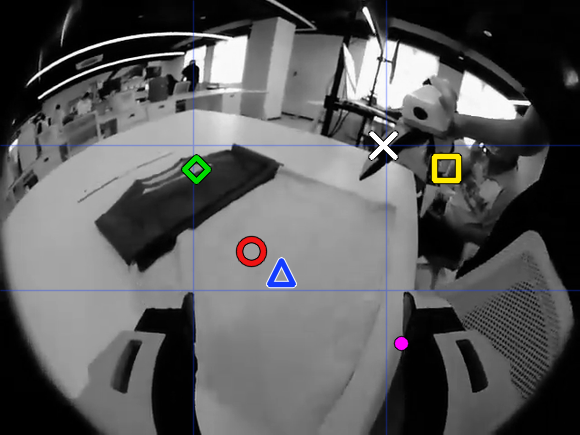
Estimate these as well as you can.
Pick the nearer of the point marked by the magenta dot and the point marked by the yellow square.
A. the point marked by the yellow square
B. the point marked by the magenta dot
B
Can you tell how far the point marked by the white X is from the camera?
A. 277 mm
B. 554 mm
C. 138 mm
A
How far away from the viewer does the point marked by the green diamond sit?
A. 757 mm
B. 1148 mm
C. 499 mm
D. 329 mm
D
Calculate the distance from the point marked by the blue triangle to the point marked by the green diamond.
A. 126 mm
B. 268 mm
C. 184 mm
B
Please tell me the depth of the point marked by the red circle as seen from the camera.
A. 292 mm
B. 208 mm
B
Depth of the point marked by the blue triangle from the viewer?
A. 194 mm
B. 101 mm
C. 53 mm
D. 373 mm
A
